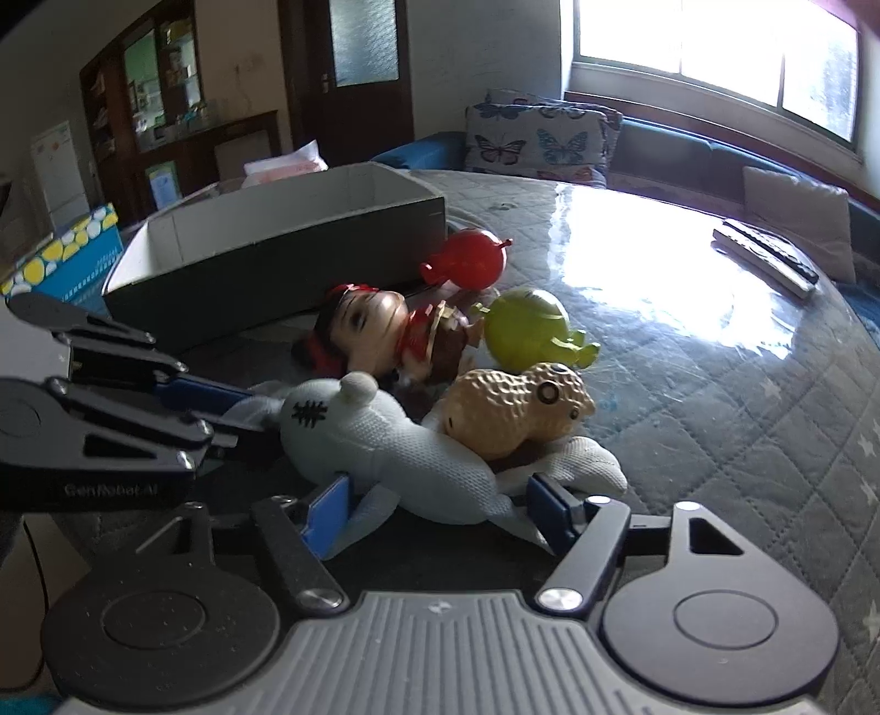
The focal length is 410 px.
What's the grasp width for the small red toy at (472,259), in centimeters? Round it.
Approximately 5 cm
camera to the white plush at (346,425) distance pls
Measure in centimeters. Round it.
Approximately 14 cm
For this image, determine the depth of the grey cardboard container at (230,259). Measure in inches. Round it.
Approximately 10 in
